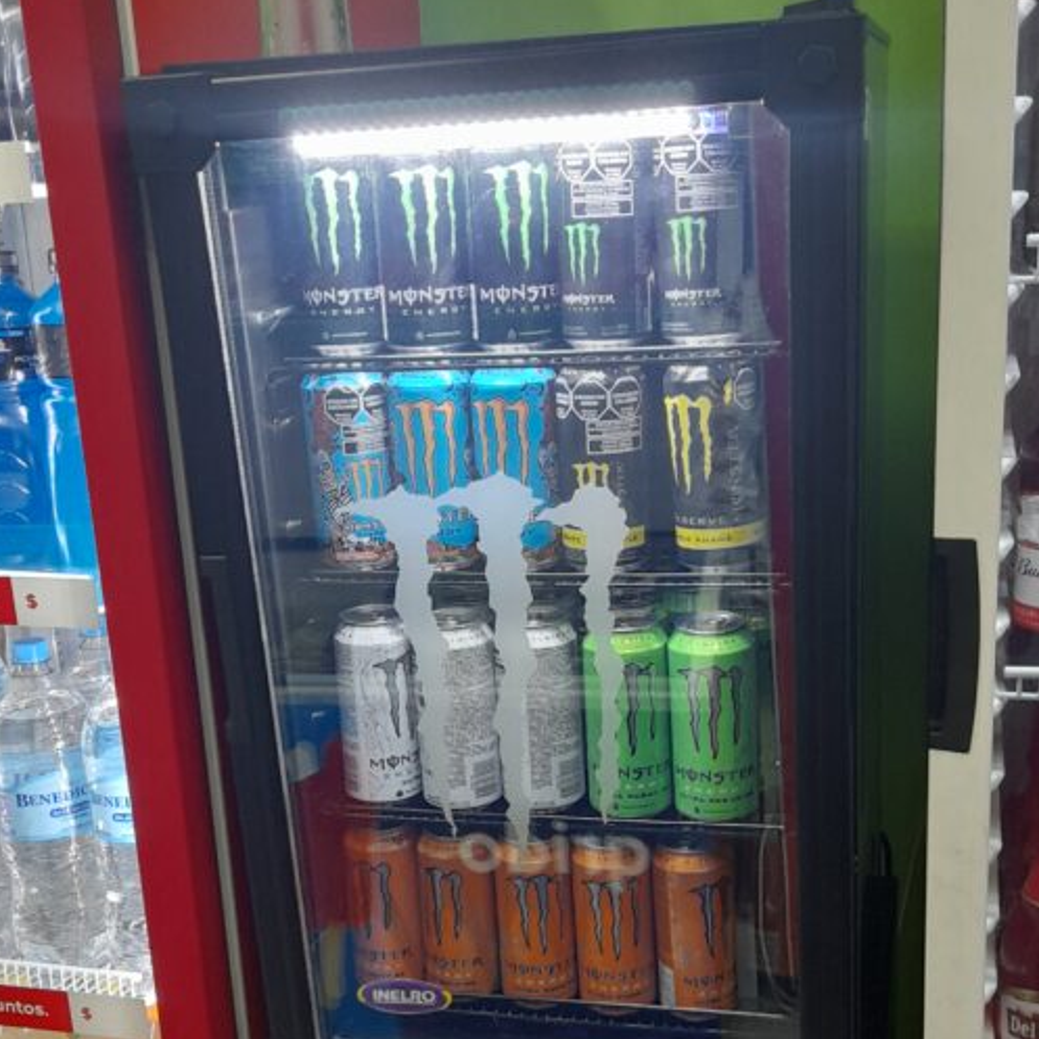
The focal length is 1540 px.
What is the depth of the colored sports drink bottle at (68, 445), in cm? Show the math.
Edges: (43, 293), (80, 574)
Actual size ≈ 23.7 cm
Size in the image = √((80 - 43)² + (574 - 293)²) = 283 px
Depth = focal length × actual size / size in the image = 1540 × 23.7 / 283 = 129.0 cm
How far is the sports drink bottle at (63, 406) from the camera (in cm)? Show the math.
Edges: (41, 292), (79, 574)
Actual size ≈ 23.8 cm
Size in the image = √((79 - 41)² + (574 - 292)²) = 285 px
Depth = focal length × actual size / size in the image = 1540 × 23.8 / 285 = 128.6 cm
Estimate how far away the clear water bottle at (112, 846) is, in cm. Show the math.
Edges: (97, 699), (134, 973)
Actual size ≈ 25.0 cm
Size in the image = √((134 - 97)² + (973 - 699)²) = 276 px
Depth = focal length × actual size / size in the image = 1540 × 25.0 / 276 = 139.5 cm
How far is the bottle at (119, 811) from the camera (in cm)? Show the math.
Edges: (97, 697), (133, 973)
Actual size ≈ 25.2 cm
Size in the image = √((133 - 97)² + (973 - 697)²) = 278 px
Depth = focal length × actual size / size in the image = 1540 × 25.2 / 278 = 139.6 cm
